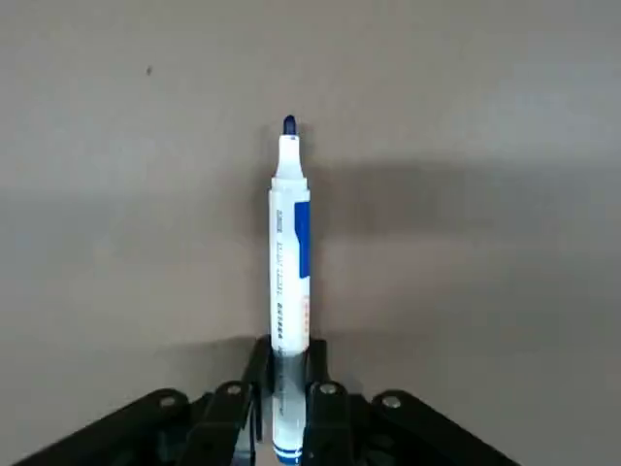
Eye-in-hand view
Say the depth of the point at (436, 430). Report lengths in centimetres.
Looks like 9.0 cm.
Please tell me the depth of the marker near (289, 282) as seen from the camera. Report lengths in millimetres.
134 mm.
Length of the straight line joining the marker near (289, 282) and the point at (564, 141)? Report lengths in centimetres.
roughly 12.3 cm
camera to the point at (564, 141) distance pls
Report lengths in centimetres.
It's 14.9 cm away.
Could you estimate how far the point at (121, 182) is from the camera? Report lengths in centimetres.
Estimated at 14.9 cm.
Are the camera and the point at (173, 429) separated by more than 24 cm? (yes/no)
No.
